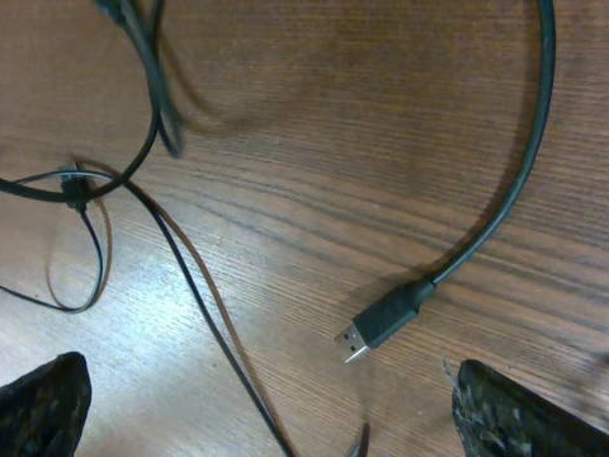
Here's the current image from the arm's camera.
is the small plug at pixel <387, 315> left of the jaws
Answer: no
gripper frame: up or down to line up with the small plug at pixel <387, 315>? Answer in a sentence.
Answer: The gripper should go down.
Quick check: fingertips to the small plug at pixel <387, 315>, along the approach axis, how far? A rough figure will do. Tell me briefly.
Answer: Approximately 73 mm.
